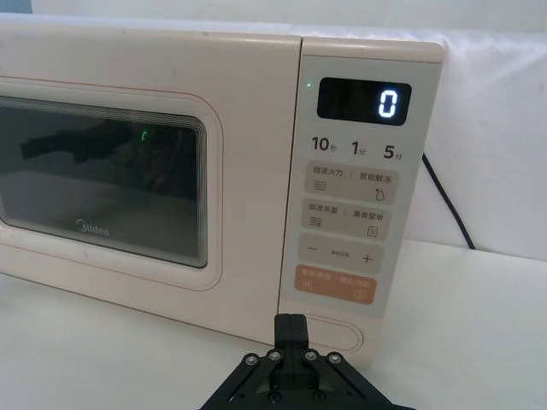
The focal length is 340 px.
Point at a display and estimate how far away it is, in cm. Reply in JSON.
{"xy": [365, 102], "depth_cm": 20.0}
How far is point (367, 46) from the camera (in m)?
0.190
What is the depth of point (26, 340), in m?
0.296
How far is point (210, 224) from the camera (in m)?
0.263
